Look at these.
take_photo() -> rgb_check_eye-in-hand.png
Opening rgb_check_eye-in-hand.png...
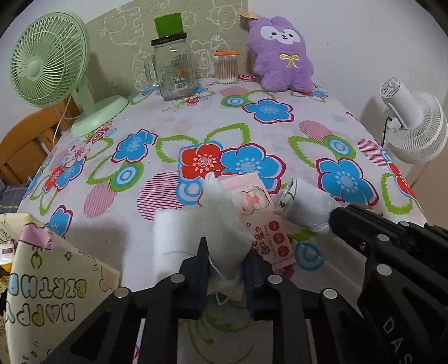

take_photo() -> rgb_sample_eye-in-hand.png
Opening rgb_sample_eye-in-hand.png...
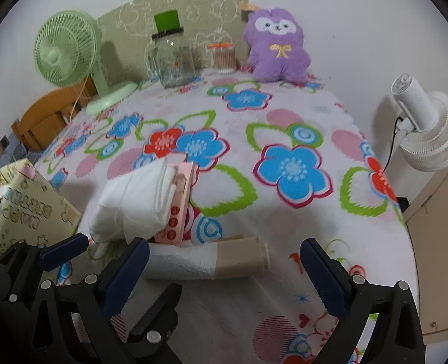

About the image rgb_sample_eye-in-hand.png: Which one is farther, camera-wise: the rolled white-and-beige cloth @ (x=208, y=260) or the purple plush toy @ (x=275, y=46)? The purple plush toy.
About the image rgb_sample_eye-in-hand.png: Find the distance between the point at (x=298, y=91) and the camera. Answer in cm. About 29.9cm.
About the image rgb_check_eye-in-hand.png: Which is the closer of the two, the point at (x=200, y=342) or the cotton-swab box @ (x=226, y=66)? The point at (x=200, y=342).
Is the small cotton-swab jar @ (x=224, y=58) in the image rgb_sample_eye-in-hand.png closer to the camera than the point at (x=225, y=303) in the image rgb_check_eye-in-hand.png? Nope.
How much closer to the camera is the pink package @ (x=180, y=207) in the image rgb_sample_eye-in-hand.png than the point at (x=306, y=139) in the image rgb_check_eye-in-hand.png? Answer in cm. 7.0cm.
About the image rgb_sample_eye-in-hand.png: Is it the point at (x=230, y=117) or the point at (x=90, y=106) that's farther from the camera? The point at (x=90, y=106).
